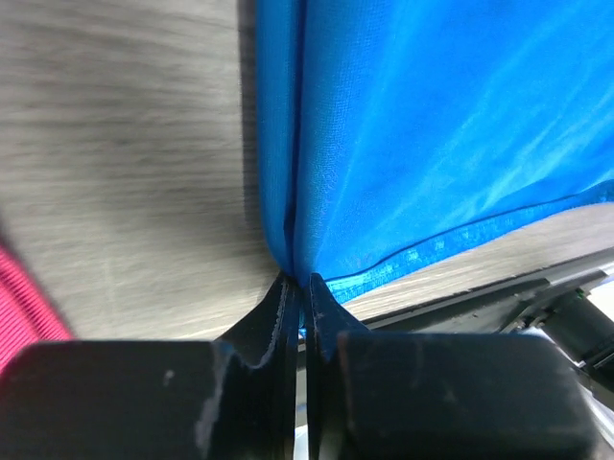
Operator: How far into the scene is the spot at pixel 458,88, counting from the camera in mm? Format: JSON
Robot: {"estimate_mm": 119}
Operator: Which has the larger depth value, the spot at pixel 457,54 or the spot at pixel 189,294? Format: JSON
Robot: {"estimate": "spot at pixel 189,294"}
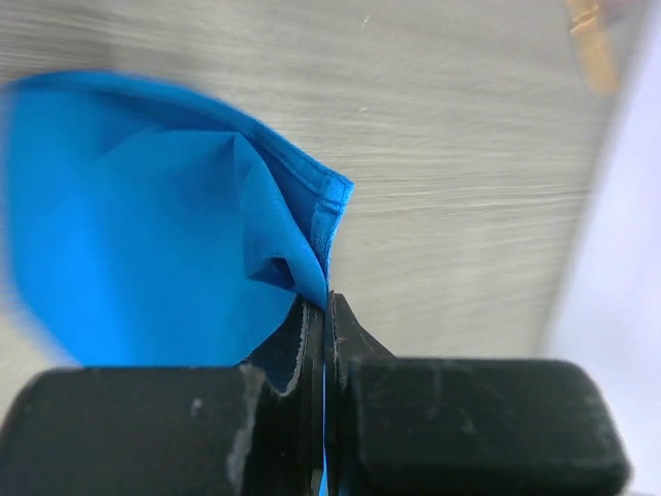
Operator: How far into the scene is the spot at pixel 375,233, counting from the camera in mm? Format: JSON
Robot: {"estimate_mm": 390}
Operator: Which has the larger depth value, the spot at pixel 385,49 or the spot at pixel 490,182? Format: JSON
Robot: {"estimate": "spot at pixel 490,182"}
